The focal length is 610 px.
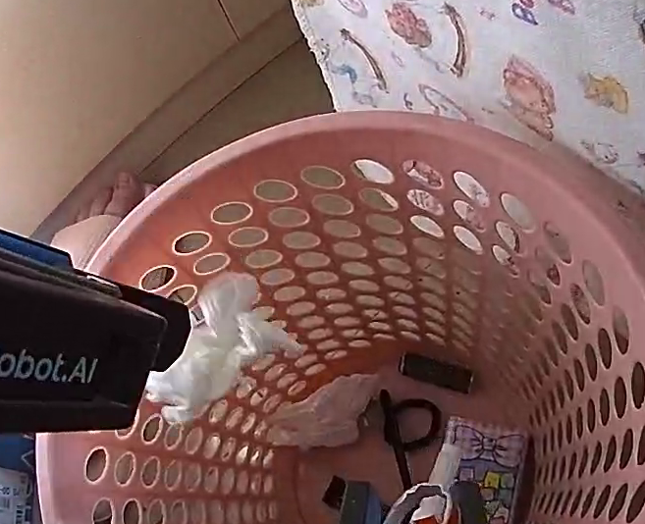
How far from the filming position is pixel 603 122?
178 mm

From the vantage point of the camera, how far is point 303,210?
0.908 feet

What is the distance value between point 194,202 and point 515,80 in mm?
135

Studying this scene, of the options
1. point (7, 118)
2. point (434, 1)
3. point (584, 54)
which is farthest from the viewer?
point (7, 118)

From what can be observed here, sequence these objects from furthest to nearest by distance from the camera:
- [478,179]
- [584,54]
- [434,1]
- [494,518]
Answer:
[494,518] > [478,179] > [434,1] > [584,54]

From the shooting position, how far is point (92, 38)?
0.400m

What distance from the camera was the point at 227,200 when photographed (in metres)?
0.257

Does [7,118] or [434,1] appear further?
[7,118]

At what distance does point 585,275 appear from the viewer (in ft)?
0.716

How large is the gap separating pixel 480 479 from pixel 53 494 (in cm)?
25.0

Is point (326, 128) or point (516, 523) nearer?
point (326, 128)

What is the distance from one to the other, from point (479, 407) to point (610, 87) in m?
0.267

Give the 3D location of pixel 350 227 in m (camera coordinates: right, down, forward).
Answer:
(0.013, -0.017, 0.291)

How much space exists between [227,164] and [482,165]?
101 millimetres

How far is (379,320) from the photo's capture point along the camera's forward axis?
14.76 inches

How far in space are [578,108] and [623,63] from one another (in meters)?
0.038

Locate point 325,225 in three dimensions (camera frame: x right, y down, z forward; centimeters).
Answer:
(0.1, -1.8, 28.8)

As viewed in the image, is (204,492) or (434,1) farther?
(204,492)

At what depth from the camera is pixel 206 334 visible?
267 millimetres

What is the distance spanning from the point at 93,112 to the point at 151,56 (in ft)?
0.205

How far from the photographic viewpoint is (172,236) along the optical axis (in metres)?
0.253

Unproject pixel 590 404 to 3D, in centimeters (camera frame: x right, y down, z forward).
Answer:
(12.1, 6.3, 24.8)

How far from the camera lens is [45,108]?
413 millimetres
